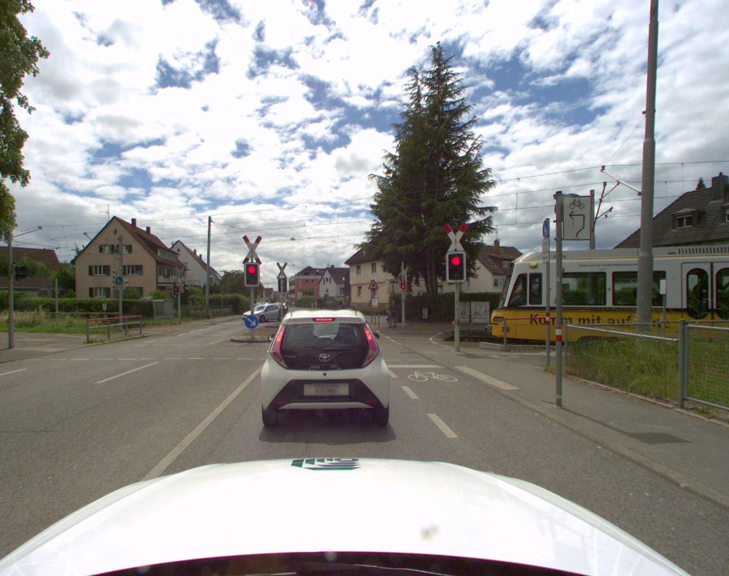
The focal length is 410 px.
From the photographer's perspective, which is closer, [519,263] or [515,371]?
[515,371]

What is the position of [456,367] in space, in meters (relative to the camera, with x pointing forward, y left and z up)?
(10.14, -2.13, -1.89)

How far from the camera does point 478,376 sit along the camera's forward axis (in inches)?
347

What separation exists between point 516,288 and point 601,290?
267cm

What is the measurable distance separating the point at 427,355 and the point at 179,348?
8.47 meters

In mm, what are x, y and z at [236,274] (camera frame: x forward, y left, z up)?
(70284, 22650, 2336)

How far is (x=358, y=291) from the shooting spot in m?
57.2

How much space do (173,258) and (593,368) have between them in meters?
65.9

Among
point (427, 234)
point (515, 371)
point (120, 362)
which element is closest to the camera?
point (515, 371)

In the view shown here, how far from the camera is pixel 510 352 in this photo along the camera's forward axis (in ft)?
43.5

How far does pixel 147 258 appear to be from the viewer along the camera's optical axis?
2029 inches

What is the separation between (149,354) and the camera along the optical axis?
40.0 ft

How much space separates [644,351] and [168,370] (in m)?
9.37

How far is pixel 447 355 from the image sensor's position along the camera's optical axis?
12554 mm

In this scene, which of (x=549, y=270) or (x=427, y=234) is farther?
(x=427, y=234)

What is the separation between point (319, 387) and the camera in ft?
16.0

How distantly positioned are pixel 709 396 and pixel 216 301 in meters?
52.1

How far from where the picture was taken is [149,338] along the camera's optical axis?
1890 centimetres

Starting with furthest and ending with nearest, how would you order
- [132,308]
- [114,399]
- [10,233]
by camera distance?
[132,308], [10,233], [114,399]

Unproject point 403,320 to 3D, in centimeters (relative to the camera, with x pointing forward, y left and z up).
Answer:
(2524, -221, -195)

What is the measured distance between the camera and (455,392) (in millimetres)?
7252

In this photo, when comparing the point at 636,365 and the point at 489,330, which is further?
the point at 489,330

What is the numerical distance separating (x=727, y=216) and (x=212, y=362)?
39348 millimetres
